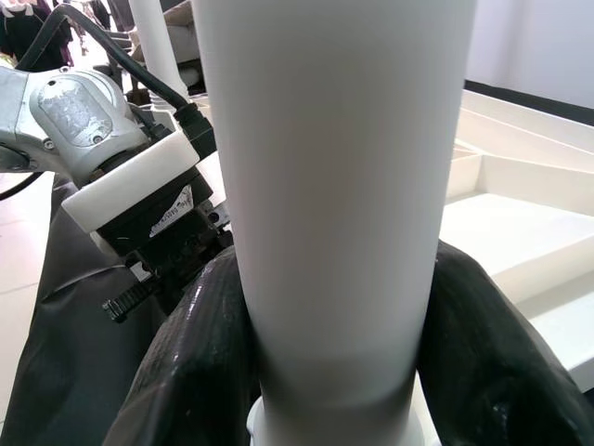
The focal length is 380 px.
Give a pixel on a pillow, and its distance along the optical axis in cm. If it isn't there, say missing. missing
Is the leg at (334, 185) nearer the camera than the point at (29, 168) is? If it isn't there, say missing. yes
Quick sanity check: the point at (432, 293) more than 10 centimetres out from the camera? no
